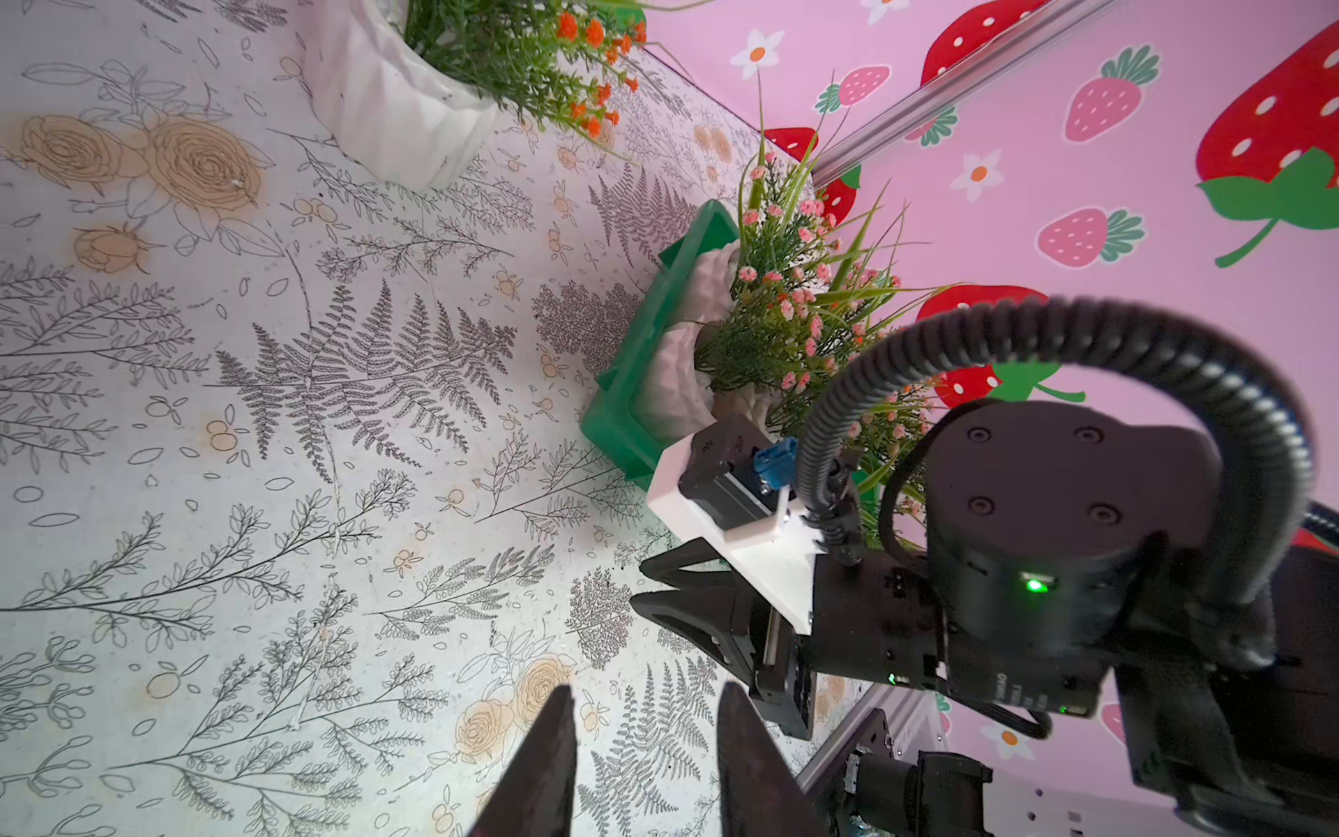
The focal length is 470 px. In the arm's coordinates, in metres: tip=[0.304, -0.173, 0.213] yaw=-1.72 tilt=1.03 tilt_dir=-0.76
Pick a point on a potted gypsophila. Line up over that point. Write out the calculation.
Potted gypsophila: at (411, 68)
Spot straight below the gripper: (381, 635)
Gap right in the picture ≈ -0.046 m (measured parallel to the ground, though from here the point appears right of the landing spot)
Gap up in the picture ≈ 0.239 m
Picture right, in the arm's axes = (cos(yaw), sin(yaw)) = (cos(-1.72), sin(-1.72)) = (-0.149, -0.989)
Picture up, in the arm's axes = (-sin(yaw), cos(yaw)) = (0.989, -0.149)
Move = gap right · picture right + gap up · picture up = -0.046 · (-0.149, -0.989) + 0.239 · (0.989, -0.149) = (0.243, 0.010) m
New position = tip + move = (0.304, -0.173) + (0.243, 0.010) = (0.547, -0.163) m
Length of the move = √(0.243² + 0.010²) = 0.243 m
Already lined up (within 0.02 m)? 0.243 ≥ 0.02, so no
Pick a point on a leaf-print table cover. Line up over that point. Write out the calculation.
Leaf-print table cover: at (328, 538)
Spot straight below the gripper: (381, 635)
Gap right in the picture ≈ -0.031 m
Gap up in the picture ≈ 0.042 m
Picture right, in the arm's axes = (cos(yaw), sin(yaw)) = (cos(-1.72), sin(-1.72)) = (-0.149, -0.989)
Picture up, in the arm's axes = (-sin(yaw), cos(yaw)) = (0.989, -0.149)
Move = gap right · picture right + gap up · picture up = -0.031 · (-0.149, -0.989) + 0.042 · (0.989, -0.149) = (0.046, 0.024) m
New position = tip + move = (0.304, -0.173) + (0.046, 0.024) = (0.350, -0.149) m
Length of the move = √(0.046² + 0.024²) = 0.052 m
Already lined up (within 0.02 m)? 0.052 ≥ 0.02, so no
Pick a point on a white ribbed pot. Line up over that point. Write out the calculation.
White ribbed pot: at (406, 120)
Spot straight below the gripper: (381, 635)
Gap right in the picture ≈ -0.040 m (measured parallel to the ground, though from here the point appears right of the landing spot)
Gap up in the picture ≈ 0.234 m
Picture right, in the arm's axes = (cos(yaw), sin(yaw)) = (cos(-1.72), sin(-1.72)) = (-0.149, -0.989)
Picture up, in the arm's axes = (-sin(yaw), cos(yaw)) = (0.989, -0.149)
Move = gap right · picture right + gap up · picture up = -0.040 · (-0.149, -0.989) + 0.234 · (0.989, -0.149) = (0.237, 0.005) m
New position = tip + move = (0.304, -0.173) + (0.237, 0.005) = (0.541, -0.168) m
Length of the move = √(0.237² + 0.005²) = 0.237 m
Already lined up (within 0.02 m)? 0.237 ≥ 0.02, so no
